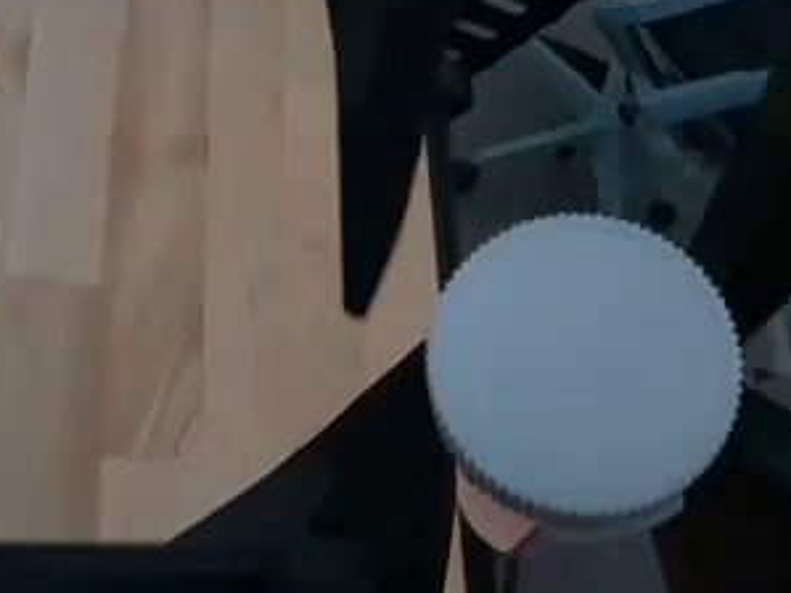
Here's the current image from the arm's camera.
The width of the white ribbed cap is 1.1 inches.
